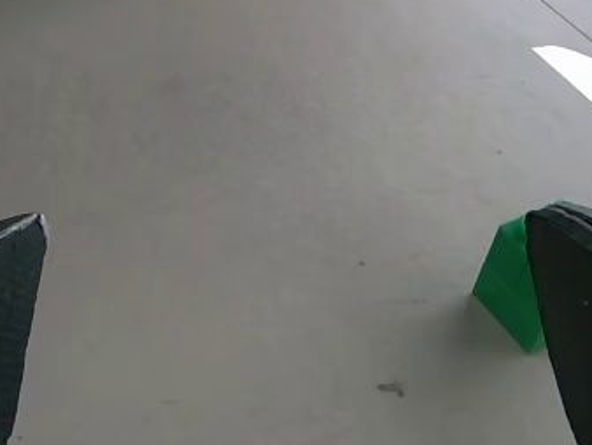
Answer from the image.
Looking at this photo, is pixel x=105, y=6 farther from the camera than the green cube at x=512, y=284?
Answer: yes
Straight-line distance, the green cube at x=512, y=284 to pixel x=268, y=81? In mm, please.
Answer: Close to 153 mm.
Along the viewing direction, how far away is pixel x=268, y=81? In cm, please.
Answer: I'd say 33.0 cm.
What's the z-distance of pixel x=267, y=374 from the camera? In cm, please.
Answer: 22.2 cm.
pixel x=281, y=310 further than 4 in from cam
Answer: yes
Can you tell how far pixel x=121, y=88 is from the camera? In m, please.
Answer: Looks like 0.319 m.
